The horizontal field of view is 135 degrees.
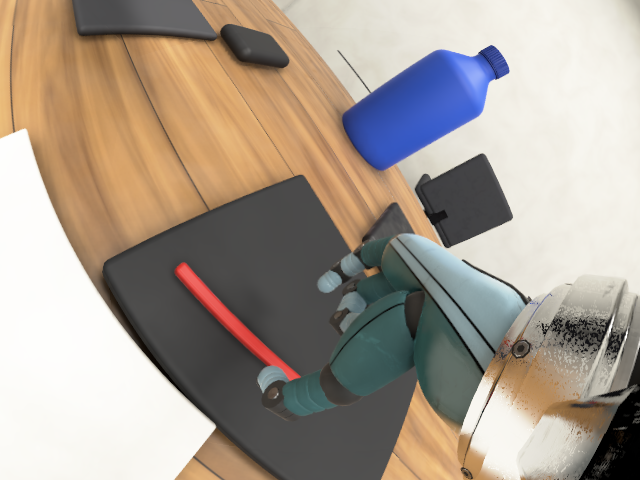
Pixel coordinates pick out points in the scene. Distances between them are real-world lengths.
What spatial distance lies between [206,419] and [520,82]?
279.0cm

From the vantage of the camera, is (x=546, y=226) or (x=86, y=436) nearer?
(x=86, y=436)

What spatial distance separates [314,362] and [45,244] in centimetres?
21.9

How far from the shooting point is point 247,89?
0.33m

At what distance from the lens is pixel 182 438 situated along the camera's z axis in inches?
4.64

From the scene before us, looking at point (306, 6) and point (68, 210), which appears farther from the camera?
point (306, 6)

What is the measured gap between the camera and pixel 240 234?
0.696 ft

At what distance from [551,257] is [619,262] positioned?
961 millimetres

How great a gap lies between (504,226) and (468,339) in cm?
280.5

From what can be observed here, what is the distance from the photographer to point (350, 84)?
2.37m

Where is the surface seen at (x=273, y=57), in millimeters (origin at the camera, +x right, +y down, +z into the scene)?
(-78, -307, 380)

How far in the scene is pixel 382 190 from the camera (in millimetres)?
539

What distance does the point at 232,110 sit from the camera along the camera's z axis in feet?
0.97

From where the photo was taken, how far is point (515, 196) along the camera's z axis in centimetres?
206.4

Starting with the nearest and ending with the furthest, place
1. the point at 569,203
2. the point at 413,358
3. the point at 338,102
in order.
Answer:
the point at 413,358 → the point at 338,102 → the point at 569,203

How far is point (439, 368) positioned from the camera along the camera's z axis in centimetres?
5.8

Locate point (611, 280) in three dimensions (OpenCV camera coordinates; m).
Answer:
(0.060, 0.008, 0.032)

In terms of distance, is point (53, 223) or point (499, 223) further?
point (499, 223)

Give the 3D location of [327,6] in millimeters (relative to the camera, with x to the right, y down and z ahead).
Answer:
(77, -2412, 2065)

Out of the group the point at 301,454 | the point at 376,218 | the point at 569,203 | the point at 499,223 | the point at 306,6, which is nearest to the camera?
the point at 301,454

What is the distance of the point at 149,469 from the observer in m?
0.09

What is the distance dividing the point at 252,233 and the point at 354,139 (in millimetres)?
366

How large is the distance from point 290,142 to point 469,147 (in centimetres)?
236.1
